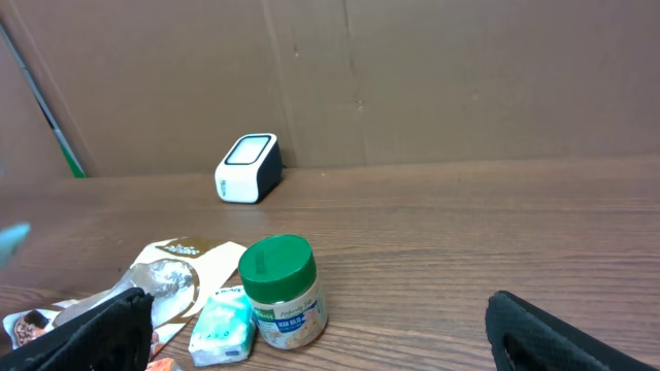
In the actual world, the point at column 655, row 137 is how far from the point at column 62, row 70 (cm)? 118.2 cm.
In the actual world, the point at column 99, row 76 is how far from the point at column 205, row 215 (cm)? 47.9 cm.
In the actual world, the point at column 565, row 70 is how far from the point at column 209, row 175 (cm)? 68.8 cm.
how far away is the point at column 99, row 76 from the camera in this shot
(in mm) 766 mm.
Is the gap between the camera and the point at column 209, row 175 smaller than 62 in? Yes.
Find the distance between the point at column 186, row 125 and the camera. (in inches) 29.5 in.
